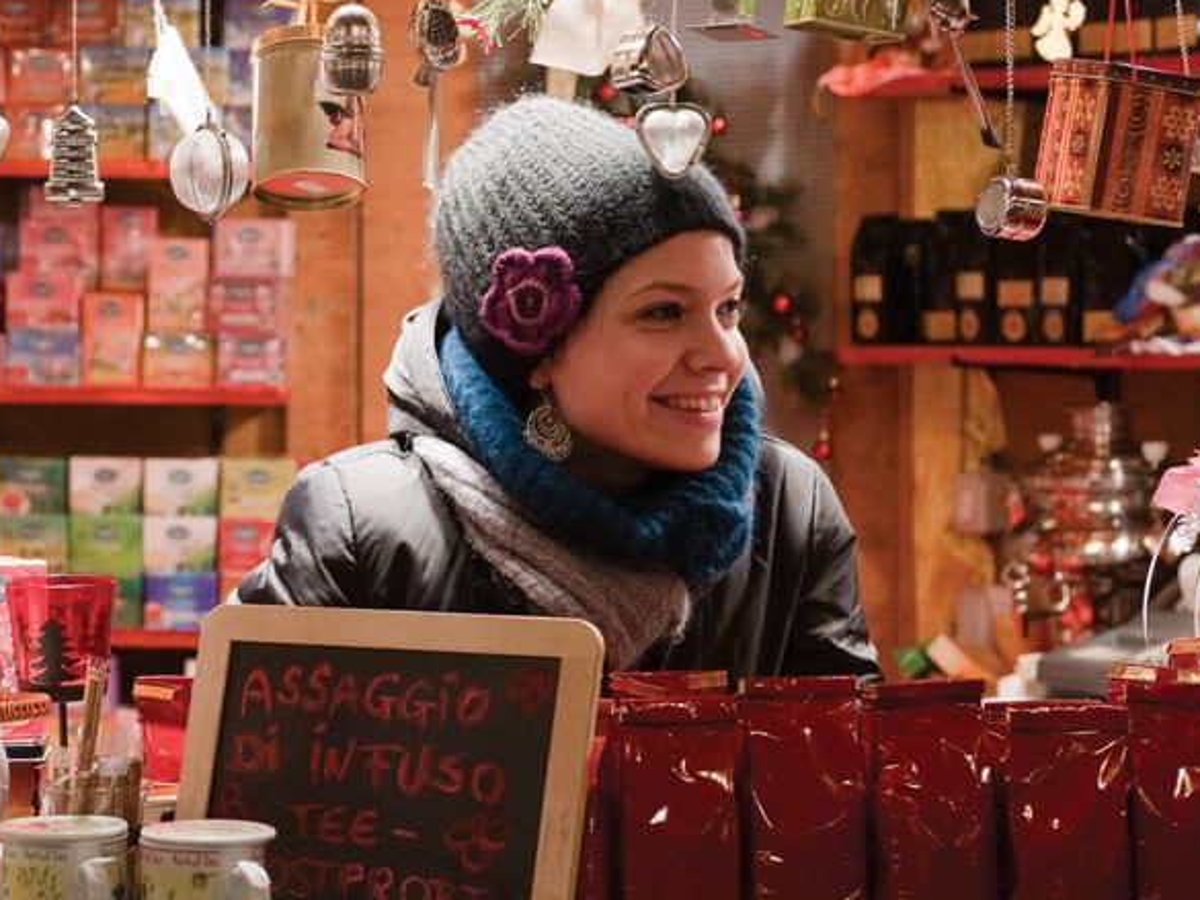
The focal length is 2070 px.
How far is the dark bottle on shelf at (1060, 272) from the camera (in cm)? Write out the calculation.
Edge pixels: (1060, 215), (1058, 345)
True size ≈ 26.9 cm
Size in pixels = √((1060 - 1058)² + (345 - 215)²) = 130 px
Distance = focal length × true size / size in pixels = 2070 × 26.9 / 130 = 428.3 cm
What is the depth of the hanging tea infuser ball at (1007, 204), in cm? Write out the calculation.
Edge pixels: (973, 209), (1050, 209)
True size ≈ 5.7 cm
Size in pixels = 1050 - 973 = 77 px
Distance = focal length × true size / size in pixels = 2070 × 5.7 / 77 = 153.2 cm
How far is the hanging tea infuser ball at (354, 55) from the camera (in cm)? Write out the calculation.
Edge pixels: (350, 2), (350, 96)
True size ≈ 6.9 cm
Size in pixels = 96 - 2 = 94 px
Distance = focal length × true size / size in pixels = 2070 × 6.9 / 94 = 151.9 cm
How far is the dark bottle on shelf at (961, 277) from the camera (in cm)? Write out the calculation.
Edge pixels: (962, 210), (967, 343)
True size ≈ 28.1 cm
Size in pixels = √((967 - 962)² + (343 - 210)²) = 133 px
Distance = focal length × true size / size in pixels = 2070 × 28.1 / 133 = 437.3 cm
